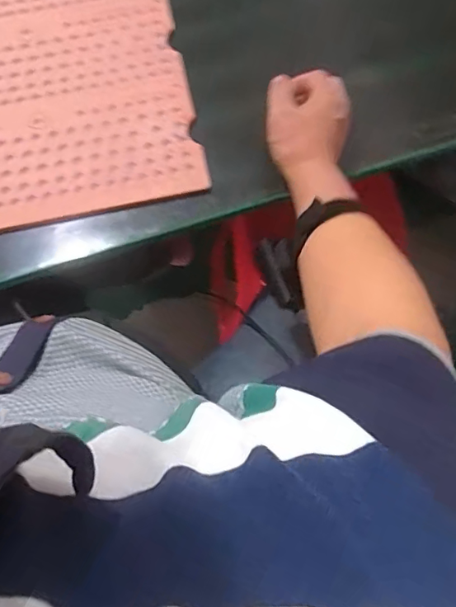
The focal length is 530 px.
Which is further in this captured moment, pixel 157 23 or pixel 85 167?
pixel 157 23

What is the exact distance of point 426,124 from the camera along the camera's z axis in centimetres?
57.2

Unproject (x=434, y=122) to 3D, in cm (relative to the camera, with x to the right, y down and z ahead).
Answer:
(22.5, -19.8, 57.0)

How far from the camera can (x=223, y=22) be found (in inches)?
23.99

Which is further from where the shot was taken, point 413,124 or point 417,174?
point 417,174

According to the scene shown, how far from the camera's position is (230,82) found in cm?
58.7

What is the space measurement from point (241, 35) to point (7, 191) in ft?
1.053

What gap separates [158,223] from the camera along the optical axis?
1.747ft

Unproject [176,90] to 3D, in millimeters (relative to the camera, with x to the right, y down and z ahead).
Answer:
(-56, -234, 571)

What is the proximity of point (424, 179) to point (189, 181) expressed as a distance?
111.4 centimetres

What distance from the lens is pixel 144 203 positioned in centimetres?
53.6

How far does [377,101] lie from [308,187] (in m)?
0.182

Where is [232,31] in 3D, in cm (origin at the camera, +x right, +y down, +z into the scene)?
(0.6, -31.7, 60.7)

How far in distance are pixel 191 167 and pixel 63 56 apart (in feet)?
0.660

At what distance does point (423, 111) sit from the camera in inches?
22.48

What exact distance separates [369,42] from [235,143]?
0.206 metres

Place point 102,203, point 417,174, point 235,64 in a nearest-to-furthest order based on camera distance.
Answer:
point 102,203 < point 235,64 < point 417,174

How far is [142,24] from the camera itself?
600mm

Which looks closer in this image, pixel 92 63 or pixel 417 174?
pixel 92 63

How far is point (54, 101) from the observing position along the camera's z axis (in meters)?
0.571

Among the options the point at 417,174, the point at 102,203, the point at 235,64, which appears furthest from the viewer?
the point at 417,174

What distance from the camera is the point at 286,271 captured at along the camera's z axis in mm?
469

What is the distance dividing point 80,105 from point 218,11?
0.204m
